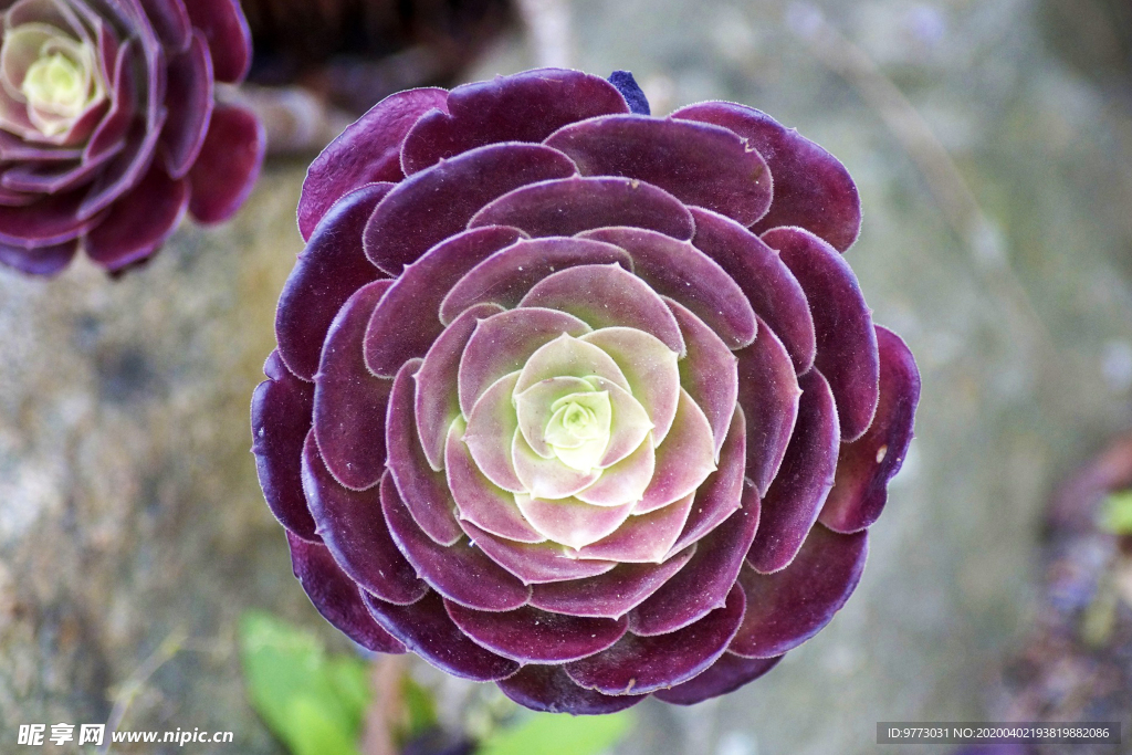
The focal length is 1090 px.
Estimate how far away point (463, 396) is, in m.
0.249
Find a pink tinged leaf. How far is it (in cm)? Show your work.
Location: (507, 113)
Opposite edges: (404, 145), (609, 84)
Size in the image = √((609 - 404)² + (145 - 84)²) = 214 px
True size ≈ 4.7 cm
Distance = focal length · true size / size in the image = 1090 · 4.7 / 214 = 23.9 cm
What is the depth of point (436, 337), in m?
0.252
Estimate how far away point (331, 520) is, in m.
0.239
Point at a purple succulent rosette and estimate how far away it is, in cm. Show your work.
Location: (578, 390)
Opposite edges: (302, 196), (855, 585)
Size in the image = √((855 - 302)² + (585 - 196)²) = 676 px
True size ≈ 15.3 cm
Distance = focal length · true size / size in the image = 1090 · 15.3 / 676 = 24.7 cm
